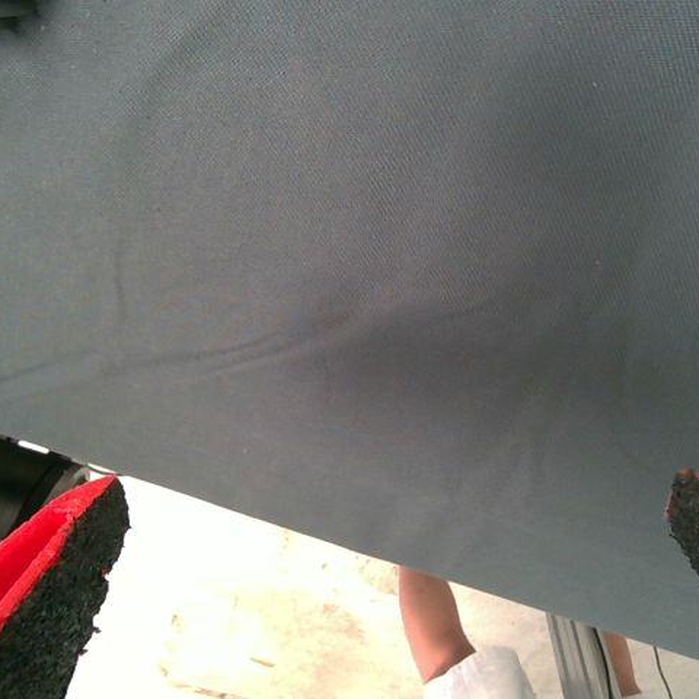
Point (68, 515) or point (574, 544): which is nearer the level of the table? Point (574, 544).
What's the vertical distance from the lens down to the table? 16.6cm.
